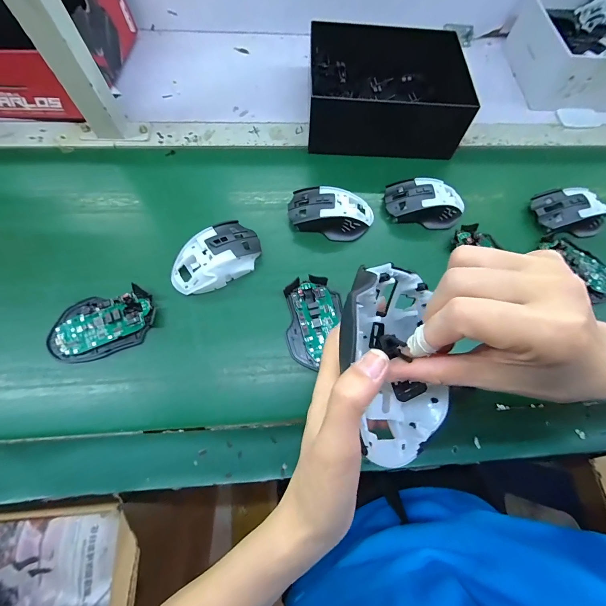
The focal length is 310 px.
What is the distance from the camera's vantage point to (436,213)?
41.8cm

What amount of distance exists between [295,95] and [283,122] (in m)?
0.07

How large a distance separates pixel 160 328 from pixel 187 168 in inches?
9.91

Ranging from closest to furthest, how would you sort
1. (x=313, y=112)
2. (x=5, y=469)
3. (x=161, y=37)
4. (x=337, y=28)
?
(x=5, y=469) < (x=313, y=112) < (x=337, y=28) < (x=161, y=37)

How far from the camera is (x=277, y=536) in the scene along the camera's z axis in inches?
6.62

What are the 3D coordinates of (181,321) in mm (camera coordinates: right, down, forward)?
(-143, 22, 370)

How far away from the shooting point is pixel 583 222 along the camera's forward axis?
0.42 meters

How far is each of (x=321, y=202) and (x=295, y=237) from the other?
0.198ft

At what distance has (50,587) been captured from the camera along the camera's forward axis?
460mm

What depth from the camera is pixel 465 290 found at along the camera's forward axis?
0.14 m

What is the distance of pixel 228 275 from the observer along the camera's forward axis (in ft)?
1.24

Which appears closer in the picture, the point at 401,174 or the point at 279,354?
the point at 279,354

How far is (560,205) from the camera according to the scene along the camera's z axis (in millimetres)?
414

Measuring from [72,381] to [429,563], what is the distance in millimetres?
384

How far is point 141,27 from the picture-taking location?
22.53 inches

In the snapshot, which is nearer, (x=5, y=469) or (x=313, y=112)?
(x=5, y=469)

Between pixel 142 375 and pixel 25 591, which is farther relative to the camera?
pixel 25 591

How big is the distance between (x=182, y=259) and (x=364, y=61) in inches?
17.70

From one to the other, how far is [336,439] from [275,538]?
73mm

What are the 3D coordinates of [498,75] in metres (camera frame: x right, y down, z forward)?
(0.370, -0.429, 0.567)

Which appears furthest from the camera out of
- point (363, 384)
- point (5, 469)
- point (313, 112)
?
point (313, 112)

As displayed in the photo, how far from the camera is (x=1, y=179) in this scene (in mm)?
540

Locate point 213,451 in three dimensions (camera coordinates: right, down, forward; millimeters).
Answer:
(-92, 152, 321)
